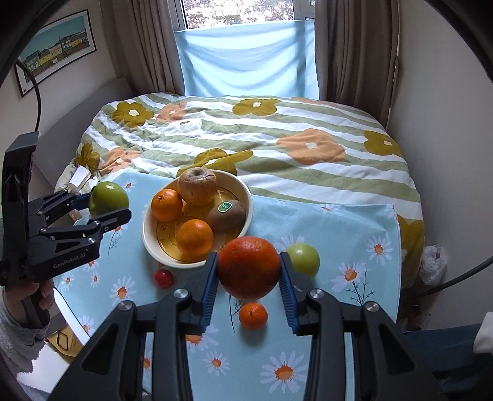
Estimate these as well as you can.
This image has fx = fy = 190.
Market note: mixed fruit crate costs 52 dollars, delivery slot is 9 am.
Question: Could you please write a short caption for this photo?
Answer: Grippers handle fruit around a bowl on a blue daisy-print cloth, with a bed behind.

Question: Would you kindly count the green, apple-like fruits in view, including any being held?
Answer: Two

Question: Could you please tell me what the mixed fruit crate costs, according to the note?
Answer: 52 dollars

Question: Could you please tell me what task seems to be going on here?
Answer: Picking up and moving fruit

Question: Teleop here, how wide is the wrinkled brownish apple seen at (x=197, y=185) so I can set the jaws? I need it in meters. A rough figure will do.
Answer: Roughly 0.07 m.

